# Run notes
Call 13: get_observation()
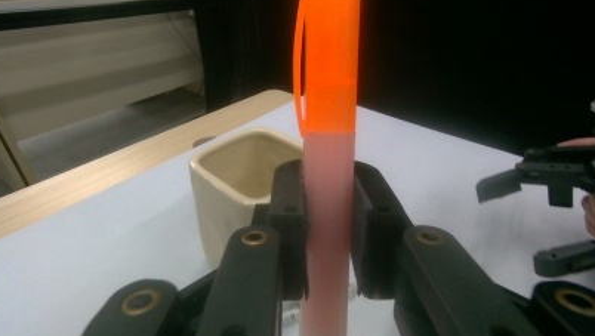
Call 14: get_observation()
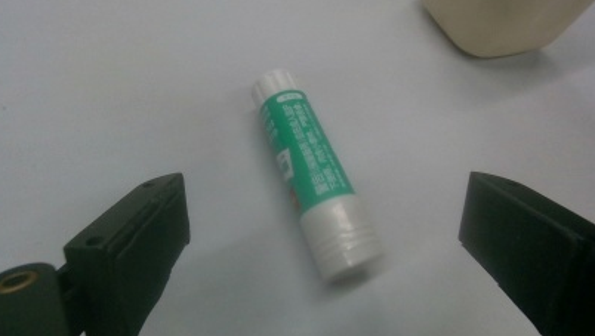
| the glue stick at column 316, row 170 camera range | 12.9 centimetres |
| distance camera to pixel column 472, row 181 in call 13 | 41.6 centimetres |
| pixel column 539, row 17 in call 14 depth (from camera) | 19.1 centimetres |
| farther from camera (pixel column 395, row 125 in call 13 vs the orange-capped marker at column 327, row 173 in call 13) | pixel column 395, row 125 in call 13 |
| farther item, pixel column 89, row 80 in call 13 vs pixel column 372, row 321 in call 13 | pixel column 89, row 80 in call 13 |
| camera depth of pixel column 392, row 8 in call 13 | 73.1 centimetres |
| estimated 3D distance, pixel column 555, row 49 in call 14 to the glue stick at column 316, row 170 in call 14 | 23.3 centimetres |
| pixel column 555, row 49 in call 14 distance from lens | 23.9 centimetres |
